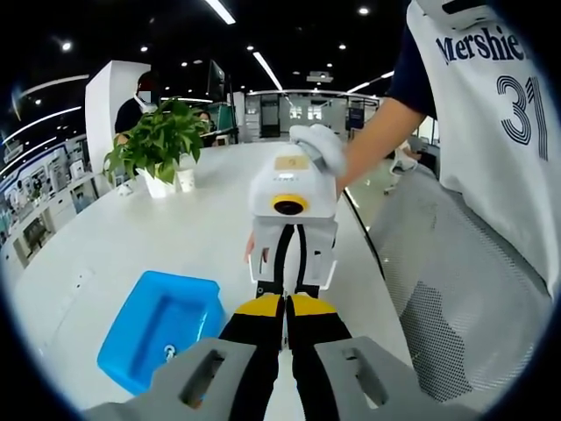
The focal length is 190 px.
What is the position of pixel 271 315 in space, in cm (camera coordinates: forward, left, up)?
(8.7, 0.6, -5.5)

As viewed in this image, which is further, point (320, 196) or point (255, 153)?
point (255, 153)

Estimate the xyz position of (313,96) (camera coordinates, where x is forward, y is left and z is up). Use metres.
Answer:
(4.849, -0.931, 3.501)

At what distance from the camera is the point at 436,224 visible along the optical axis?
208 millimetres

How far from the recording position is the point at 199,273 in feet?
0.90

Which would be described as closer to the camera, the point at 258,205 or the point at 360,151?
the point at 258,205

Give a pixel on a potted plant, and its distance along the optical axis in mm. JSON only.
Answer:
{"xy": [159, 141], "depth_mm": 401}

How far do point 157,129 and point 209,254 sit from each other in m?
0.41

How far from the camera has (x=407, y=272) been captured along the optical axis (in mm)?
233

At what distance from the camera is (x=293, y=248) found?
32.9cm

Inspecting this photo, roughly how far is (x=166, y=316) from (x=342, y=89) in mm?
6488

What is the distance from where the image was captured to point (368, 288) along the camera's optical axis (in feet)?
0.78

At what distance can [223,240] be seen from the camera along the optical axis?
35.3 centimetres

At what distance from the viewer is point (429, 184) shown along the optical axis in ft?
0.76

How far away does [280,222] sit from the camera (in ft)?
0.60

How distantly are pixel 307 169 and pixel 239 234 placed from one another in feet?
0.90

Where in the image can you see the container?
(141, 352)

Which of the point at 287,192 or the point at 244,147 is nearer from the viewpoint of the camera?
the point at 287,192

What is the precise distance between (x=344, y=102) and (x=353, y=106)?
0.32 metres
